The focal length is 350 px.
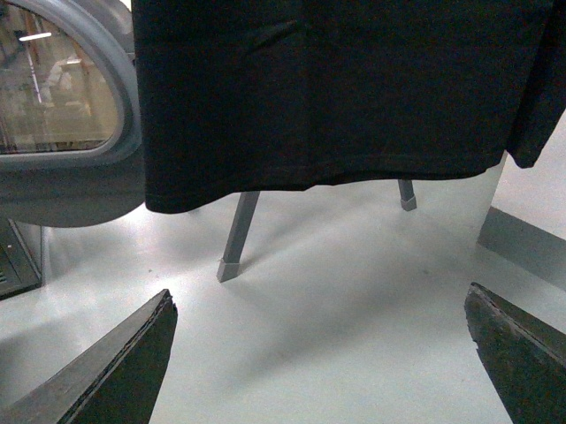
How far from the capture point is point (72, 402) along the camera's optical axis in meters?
0.061

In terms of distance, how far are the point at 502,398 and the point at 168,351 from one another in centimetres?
8.5

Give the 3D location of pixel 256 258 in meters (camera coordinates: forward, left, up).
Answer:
(0.888, 0.066, -0.106)

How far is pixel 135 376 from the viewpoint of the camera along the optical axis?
77mm

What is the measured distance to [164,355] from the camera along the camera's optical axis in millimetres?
91

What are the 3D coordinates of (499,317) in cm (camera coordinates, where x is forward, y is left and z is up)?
(8.4, -5.2, -2.5)

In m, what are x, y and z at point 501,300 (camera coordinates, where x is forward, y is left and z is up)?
(0.089, -0.055, -0.021)

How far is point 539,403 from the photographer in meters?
0.074

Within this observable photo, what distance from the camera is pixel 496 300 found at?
88 mm

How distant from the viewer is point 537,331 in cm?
7.7

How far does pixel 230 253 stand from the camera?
843 millimetres

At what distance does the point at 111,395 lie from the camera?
0.228 ft

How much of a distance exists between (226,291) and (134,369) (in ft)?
2.527

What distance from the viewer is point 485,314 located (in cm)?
8.9
